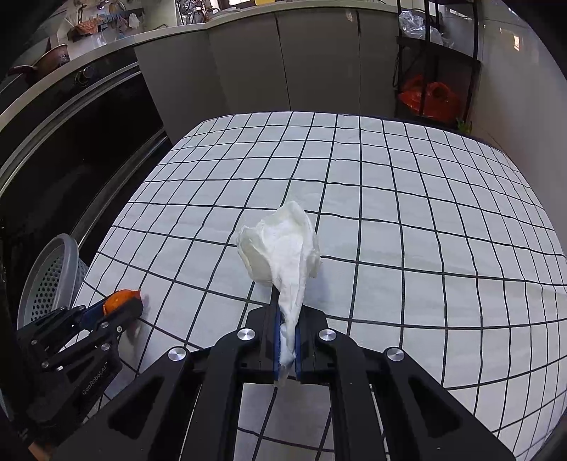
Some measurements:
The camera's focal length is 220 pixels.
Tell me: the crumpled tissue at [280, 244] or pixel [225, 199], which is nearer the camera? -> the crumpled tissue at [280, 244]
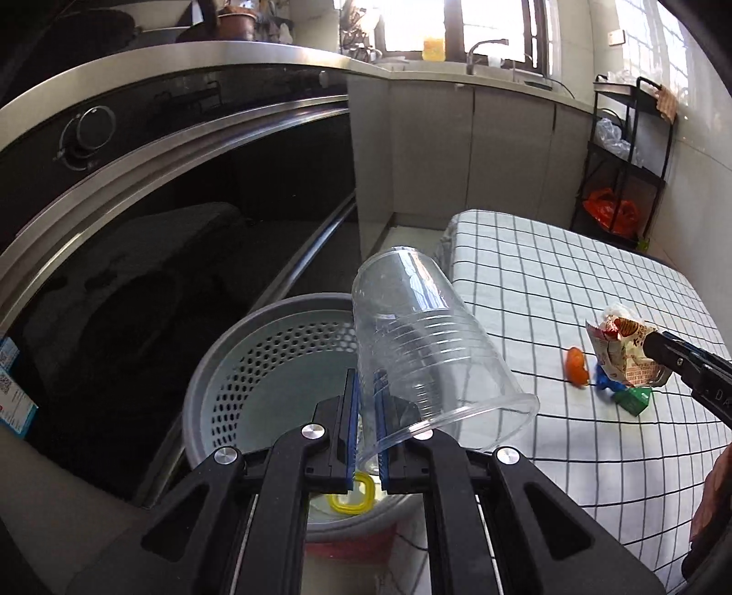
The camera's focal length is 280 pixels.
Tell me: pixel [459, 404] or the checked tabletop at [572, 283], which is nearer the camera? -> pixel [459, 404]
